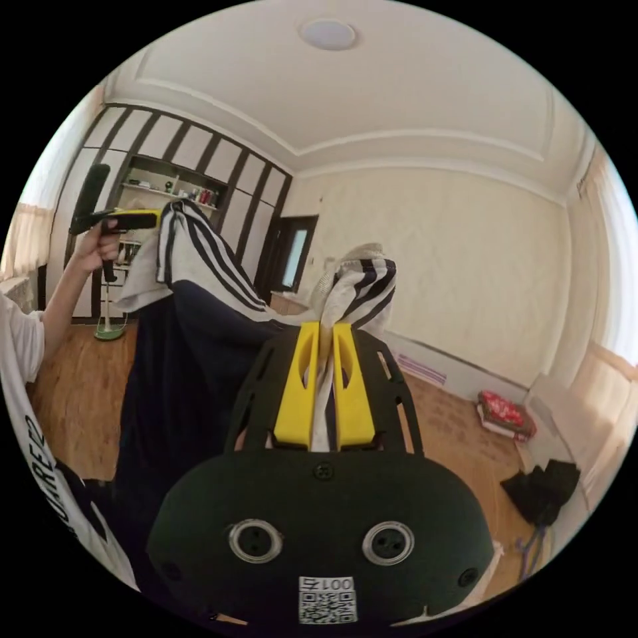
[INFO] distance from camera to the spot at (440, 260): 1.73 m
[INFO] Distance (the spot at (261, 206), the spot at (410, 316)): 3.16 m
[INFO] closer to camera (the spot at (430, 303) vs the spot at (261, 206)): the spot at (430, 303)
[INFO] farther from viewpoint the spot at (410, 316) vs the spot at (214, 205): the spot at (214, 205)
